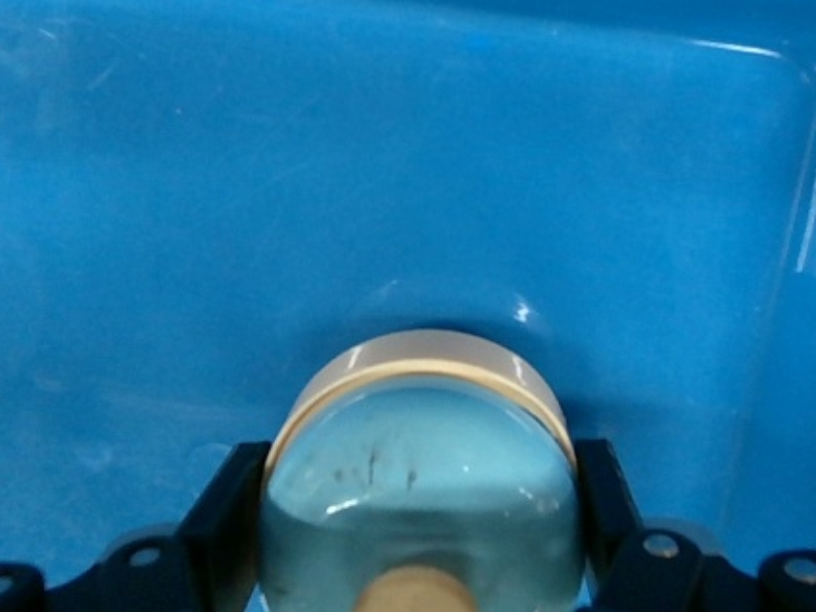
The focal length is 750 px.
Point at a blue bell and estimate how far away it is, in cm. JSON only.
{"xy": [423, 495], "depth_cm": 11.7}
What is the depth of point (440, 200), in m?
0.149
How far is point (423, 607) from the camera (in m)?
0.111
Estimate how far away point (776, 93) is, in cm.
13.9
